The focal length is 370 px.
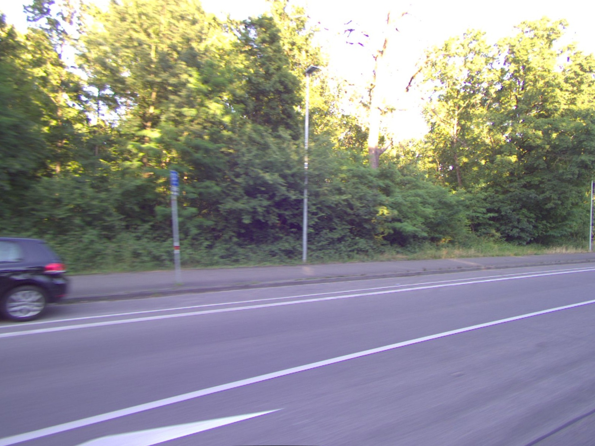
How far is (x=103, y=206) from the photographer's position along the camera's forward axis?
44.3 ft

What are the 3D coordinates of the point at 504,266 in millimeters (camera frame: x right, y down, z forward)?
(10263, 2085, 18708)

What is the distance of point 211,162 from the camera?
1480 cm

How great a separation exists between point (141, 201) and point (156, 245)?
11.2ft

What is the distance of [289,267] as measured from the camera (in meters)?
14.9

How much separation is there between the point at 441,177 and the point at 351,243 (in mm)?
24019

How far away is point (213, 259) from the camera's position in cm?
1450

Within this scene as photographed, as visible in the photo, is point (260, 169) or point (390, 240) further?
point (390, 240)

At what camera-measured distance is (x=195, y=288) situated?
9.97m

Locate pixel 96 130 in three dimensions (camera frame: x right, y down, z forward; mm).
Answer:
(-8699, -3845, 15491)

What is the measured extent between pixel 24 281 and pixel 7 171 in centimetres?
862

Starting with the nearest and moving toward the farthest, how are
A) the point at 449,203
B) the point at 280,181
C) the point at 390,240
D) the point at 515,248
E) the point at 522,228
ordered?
the point at 280,181
the point at 390,240
the point at 449,203
the point at 515,248
the point at 522,228

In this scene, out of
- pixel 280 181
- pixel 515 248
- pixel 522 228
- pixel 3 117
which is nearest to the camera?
pixel 3 117

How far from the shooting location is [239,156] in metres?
15.8

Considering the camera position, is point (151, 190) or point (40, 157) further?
point (40, 157)

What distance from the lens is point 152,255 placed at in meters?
13.4

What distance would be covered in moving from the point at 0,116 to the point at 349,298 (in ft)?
37.9

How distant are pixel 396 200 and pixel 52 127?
18707mm

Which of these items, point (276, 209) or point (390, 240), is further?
point (390, 240)

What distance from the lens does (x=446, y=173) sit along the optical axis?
128 feet

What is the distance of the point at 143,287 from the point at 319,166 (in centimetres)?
953

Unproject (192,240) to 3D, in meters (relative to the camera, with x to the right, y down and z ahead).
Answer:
(-4.46, 0.70, 15.37)

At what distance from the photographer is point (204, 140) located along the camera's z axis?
14.7 m
